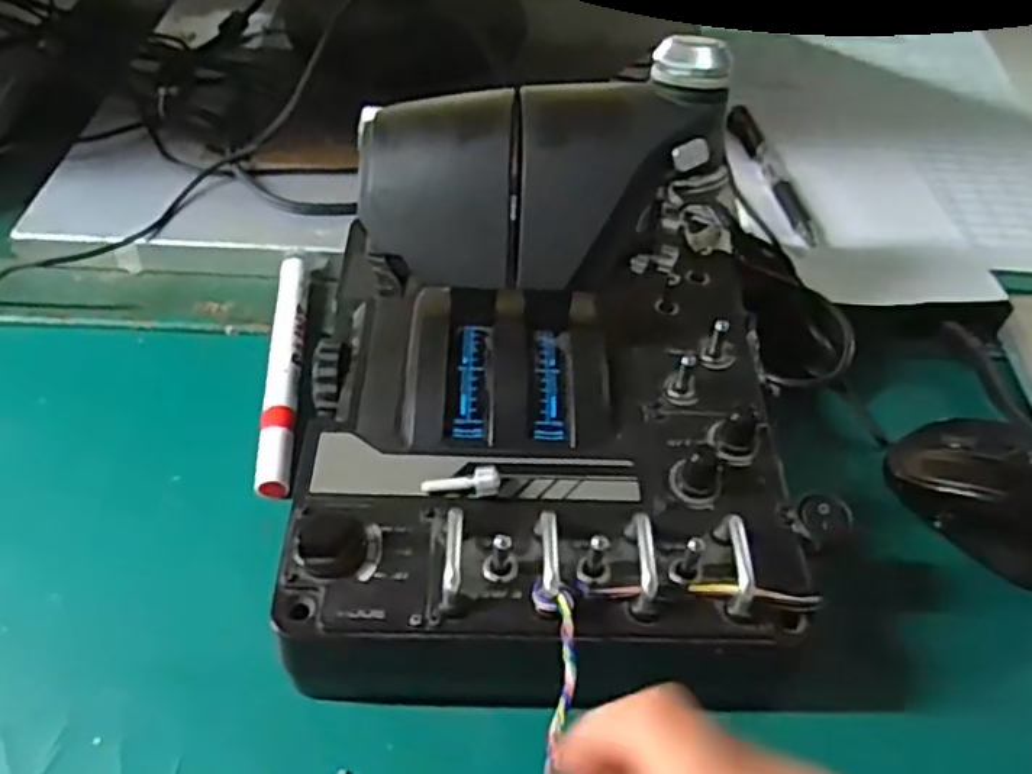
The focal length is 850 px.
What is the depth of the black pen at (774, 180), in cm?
49.4
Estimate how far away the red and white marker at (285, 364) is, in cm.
40.4
